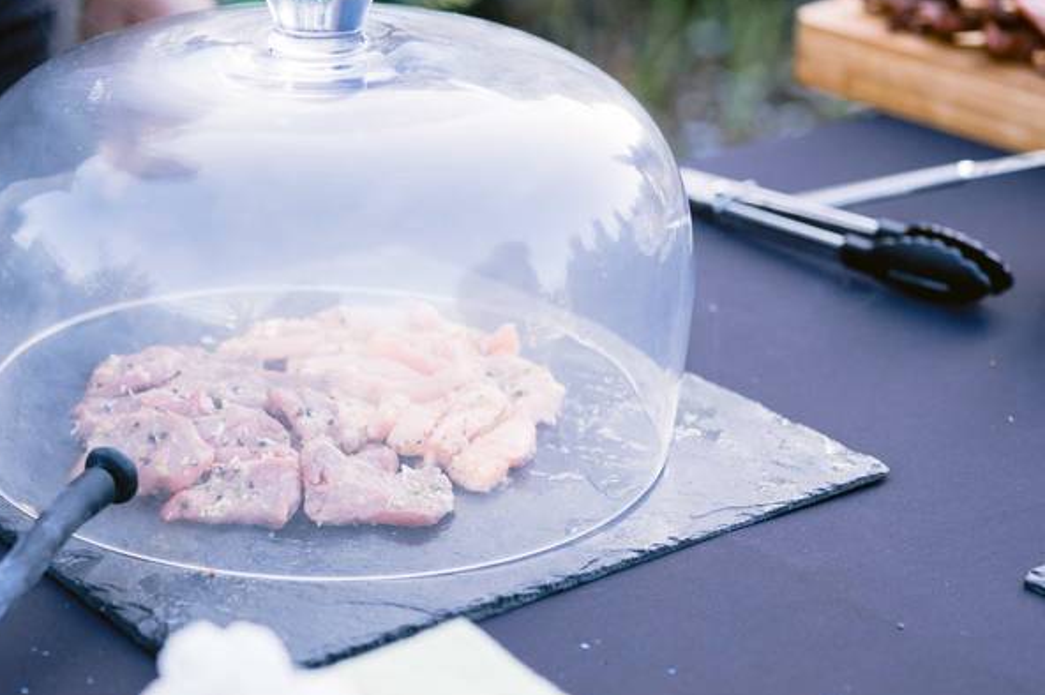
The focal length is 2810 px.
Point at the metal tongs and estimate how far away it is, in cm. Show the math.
Pixel: (858, 239)
Edge pixels: (685, 182), (1010, 284)
Apparent size = √((1010 − 685)² + (284 − 182)²) = 341 px
Actual size ≈ 16.0 cm
Distance = focal length × actual size / apparent size = 2810 × 16.0 / 341 = 131.8 cm
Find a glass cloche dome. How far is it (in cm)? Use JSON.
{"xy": [323, 286], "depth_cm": 113.5}
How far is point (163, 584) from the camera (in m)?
1.03
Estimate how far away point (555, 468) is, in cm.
109.8
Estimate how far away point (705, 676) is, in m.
0.98
